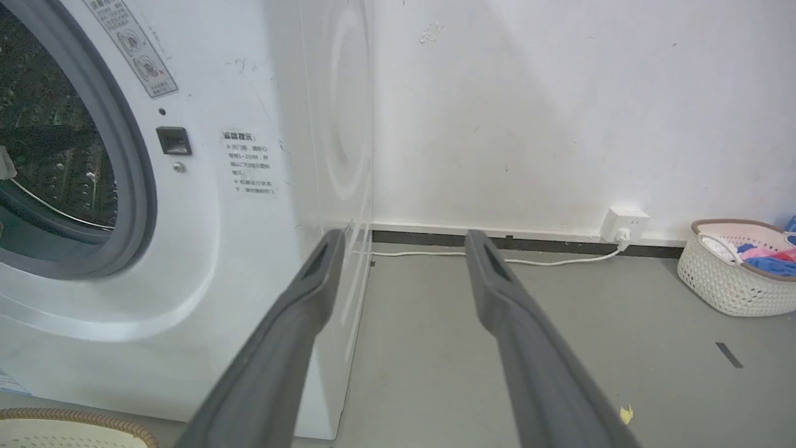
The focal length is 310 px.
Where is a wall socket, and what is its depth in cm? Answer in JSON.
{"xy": [629, 218], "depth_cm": 80.0}
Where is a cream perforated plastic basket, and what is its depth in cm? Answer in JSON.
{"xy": [731, 277], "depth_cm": 67.6}
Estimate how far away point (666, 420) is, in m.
0.506
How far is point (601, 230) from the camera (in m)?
0.857
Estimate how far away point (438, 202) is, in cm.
83.1
